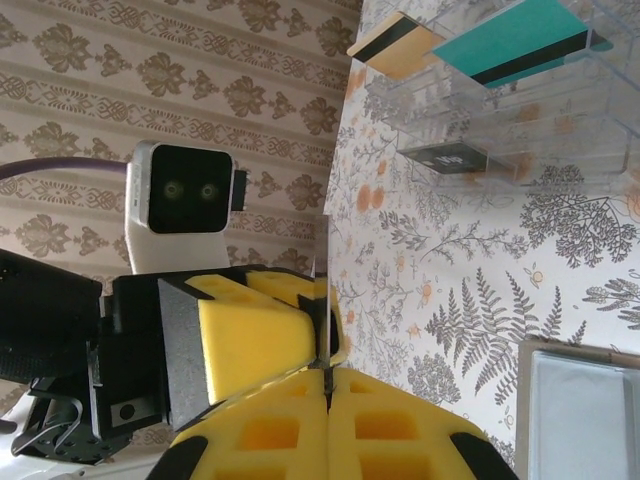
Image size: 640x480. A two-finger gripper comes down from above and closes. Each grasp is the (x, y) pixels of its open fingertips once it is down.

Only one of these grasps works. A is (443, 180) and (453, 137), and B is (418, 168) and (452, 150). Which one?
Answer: A

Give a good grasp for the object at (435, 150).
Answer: [[448, 185], [461, 129]]

